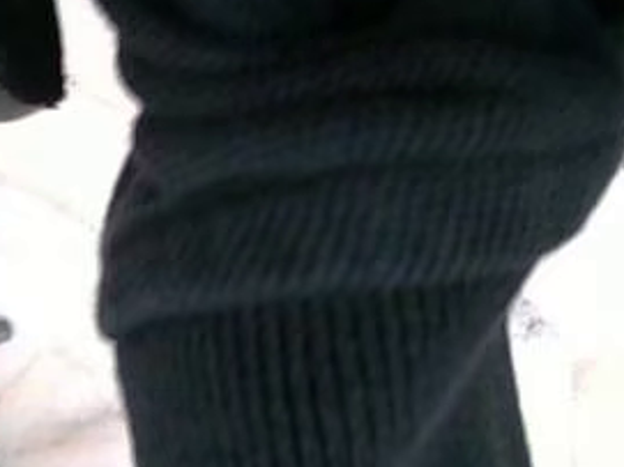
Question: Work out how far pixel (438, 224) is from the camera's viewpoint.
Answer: Approx. 7.2 centimeters

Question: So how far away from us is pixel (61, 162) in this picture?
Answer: Approx. 93.0 centimeters

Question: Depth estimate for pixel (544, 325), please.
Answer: Approx. 93.4 centimeters

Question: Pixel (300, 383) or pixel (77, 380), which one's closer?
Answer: Pixel (300, 383)

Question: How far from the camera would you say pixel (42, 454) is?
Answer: Approx. 117.9 centimeters

